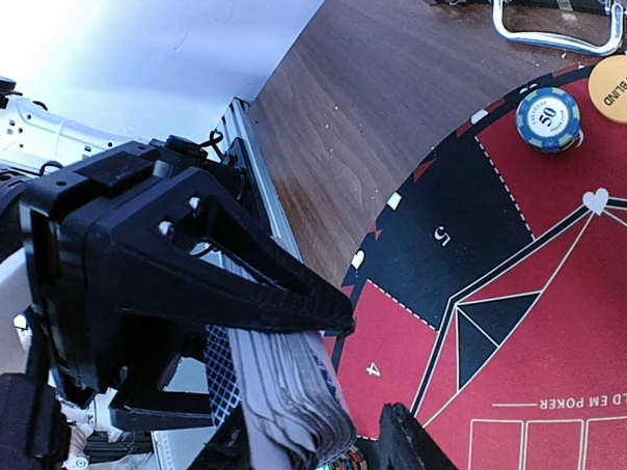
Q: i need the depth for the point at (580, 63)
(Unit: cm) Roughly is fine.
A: 17
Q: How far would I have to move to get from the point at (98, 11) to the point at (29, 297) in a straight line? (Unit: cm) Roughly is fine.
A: 53
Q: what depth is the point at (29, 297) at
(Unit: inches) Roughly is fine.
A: 3
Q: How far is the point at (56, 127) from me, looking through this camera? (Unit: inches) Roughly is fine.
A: 12
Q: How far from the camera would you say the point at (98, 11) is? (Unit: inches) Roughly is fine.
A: 15
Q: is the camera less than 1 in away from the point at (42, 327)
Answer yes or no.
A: No.
